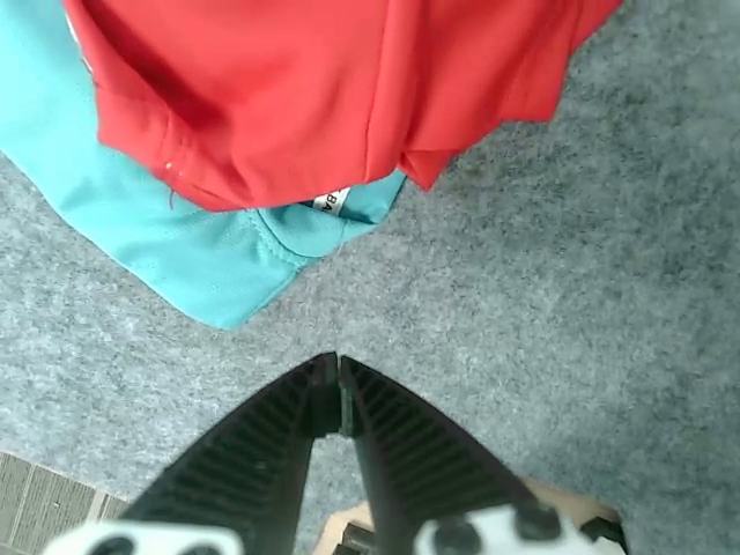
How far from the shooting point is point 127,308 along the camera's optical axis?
0.21 metres

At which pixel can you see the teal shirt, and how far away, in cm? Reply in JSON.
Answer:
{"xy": [175, 231], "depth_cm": 17.2}

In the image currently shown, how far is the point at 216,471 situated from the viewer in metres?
0.09

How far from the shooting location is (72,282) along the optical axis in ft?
0.69

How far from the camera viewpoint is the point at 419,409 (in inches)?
4.21

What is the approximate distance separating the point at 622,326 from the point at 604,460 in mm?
60

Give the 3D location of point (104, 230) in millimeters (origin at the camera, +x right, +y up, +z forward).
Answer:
(-86, 16, 172)

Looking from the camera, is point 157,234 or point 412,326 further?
point 412,326

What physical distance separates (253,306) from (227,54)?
0.314 feet

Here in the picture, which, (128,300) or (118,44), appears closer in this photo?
(118,44)

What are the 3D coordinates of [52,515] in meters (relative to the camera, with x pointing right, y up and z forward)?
(-0.627, -0.469, 1.036)

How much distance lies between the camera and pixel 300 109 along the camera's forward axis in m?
0.12

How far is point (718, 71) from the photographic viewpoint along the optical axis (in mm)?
178

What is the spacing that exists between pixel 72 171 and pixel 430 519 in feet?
0.49

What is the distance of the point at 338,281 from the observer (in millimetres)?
205

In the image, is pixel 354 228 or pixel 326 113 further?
pixel 354 228

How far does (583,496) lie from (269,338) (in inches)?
5.88

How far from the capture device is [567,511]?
22.9 cm
